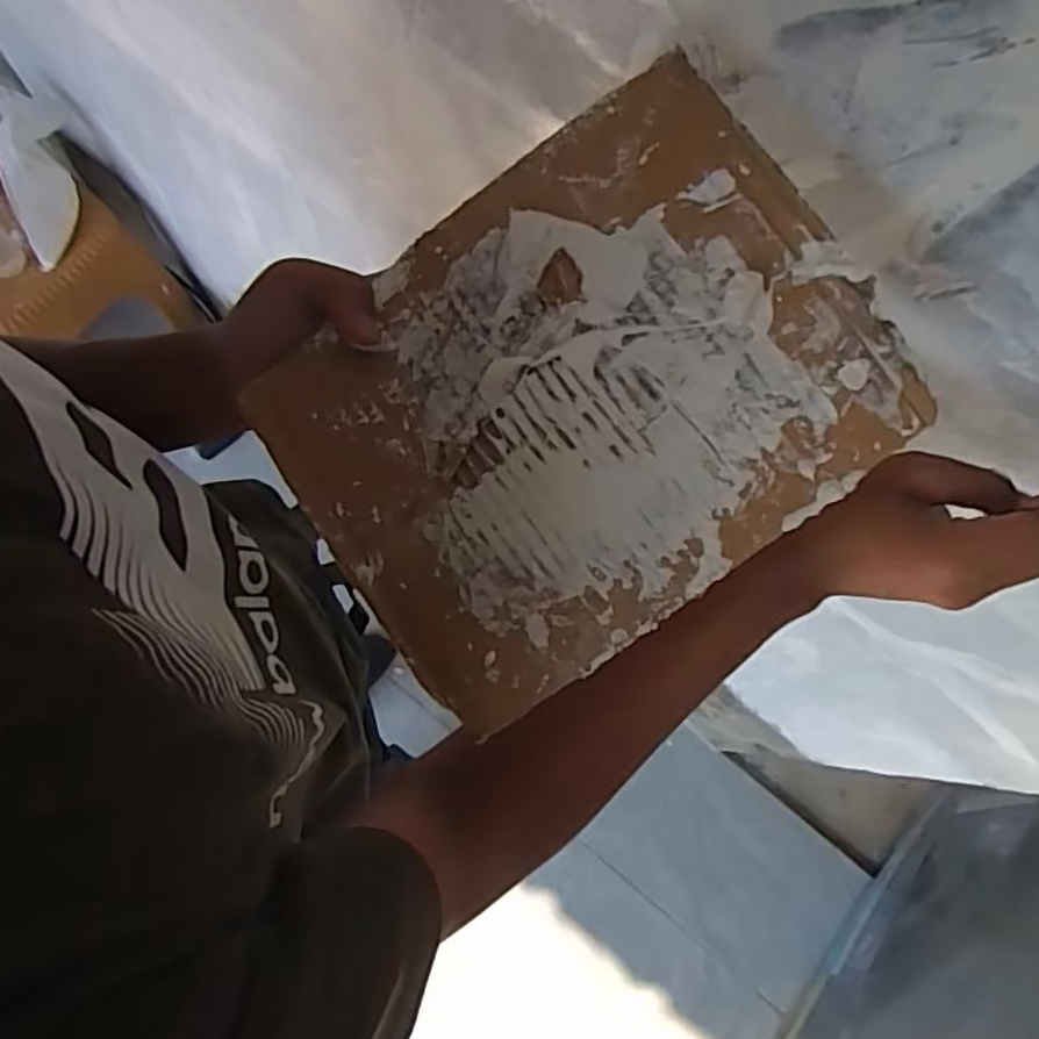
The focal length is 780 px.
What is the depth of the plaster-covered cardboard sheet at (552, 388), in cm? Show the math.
Edges: (344, 570), (828, 225)
Real size: about 24.9 cm
Apparent size = sqrt((828 - 344)^2 + (570 - 225)^2) = 594 px
Distance from the camera = focal length * real size / apparent size = 780 * 24.9 / 594 = 32.7 cm
